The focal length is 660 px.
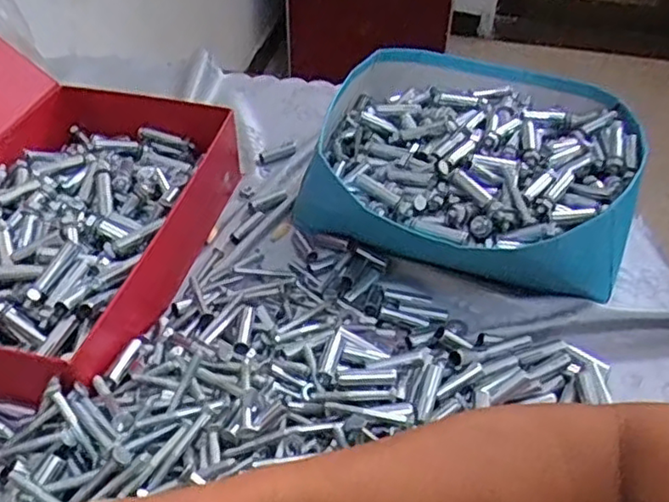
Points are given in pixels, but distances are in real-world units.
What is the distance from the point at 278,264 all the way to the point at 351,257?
0.07m

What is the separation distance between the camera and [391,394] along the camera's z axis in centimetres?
42.9

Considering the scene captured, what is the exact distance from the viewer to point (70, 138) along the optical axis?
63.5cm

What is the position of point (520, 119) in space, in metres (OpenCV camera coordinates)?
(0.166, -0.118, 0.591)

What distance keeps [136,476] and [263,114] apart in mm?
467

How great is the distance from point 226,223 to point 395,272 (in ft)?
0.53

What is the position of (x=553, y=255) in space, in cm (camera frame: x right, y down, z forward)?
(16.5, 0.4, 49.8)

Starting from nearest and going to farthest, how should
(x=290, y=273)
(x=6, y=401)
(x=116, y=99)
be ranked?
(x=6, y=401) → (x=290, y=273) → (x=116, y=99)

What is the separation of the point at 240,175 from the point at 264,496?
16.15 inches

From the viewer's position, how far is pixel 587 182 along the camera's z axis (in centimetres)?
54.7

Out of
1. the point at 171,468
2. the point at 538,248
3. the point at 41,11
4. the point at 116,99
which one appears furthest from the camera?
the point at 41,11

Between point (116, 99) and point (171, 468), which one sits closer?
point (171, 468)

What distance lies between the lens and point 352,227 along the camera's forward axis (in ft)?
1.84

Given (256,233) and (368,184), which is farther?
(256,233)

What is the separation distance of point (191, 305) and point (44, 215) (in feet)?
0.44

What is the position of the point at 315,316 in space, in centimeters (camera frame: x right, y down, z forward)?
(-1.4, 5.0, 49.9)

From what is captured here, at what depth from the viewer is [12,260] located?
1.565 ft

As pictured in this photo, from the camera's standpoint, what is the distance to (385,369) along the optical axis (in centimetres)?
44.1

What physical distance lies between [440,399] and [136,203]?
287 mm

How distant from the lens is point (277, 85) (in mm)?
787

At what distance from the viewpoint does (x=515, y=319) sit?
1.701ft

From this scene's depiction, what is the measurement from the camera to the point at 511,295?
1.789ft
